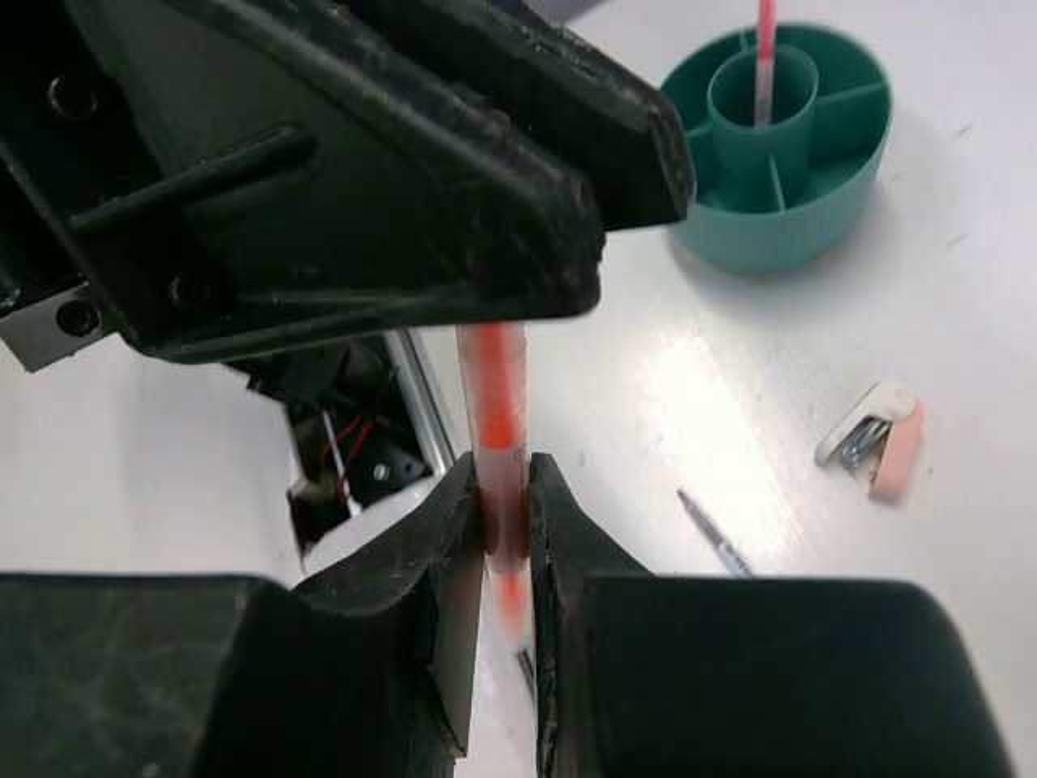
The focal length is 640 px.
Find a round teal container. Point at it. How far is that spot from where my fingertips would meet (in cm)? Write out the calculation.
Where the fingertips would meet: at (507, 466), depth ≈ 14.9 cm
Round teal container: at (786, 185), depth ≈ 42.0 cm
Forward = object depth - fingertip depth = 42.0 - 14.9 = 27.1 cm
Right of the fingertips ≈ 17.4 cm
Down from the fingertips ≈ -15.1 cm
Distance = √(forward² + right² + down²) = √(27.1² + 17.4² + (-15.1)²) = 35.6 cm
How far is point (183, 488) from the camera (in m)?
0.57
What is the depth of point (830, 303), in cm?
44.2
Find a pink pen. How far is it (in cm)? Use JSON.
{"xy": [768, 98], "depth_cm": 39.6}
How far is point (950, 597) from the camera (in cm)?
36.6
